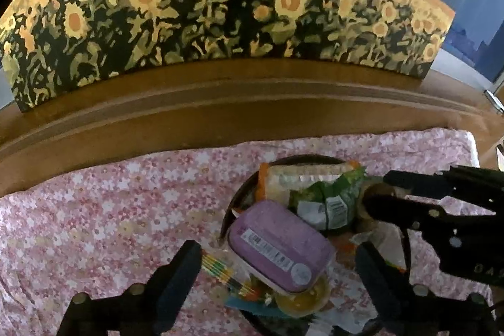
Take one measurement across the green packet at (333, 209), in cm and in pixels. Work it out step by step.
Real span ≈ 3.4 cm
Edge pixels: (325, 182), (340, 228)
Span in the image = √((340 - 325)² + (228 - 182)²) = 48 px
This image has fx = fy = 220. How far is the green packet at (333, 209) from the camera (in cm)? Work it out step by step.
Depth = focal length · real span / span in the image = 220 · 3.4 / 48 = 15.6 cm
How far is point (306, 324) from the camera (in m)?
0.150
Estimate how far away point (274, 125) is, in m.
0.192
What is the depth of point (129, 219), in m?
0.154
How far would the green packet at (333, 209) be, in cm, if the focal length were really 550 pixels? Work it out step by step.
Depth = focal length · real span / span in the image = 550 · 3.4 / 48 = 39.0 cm
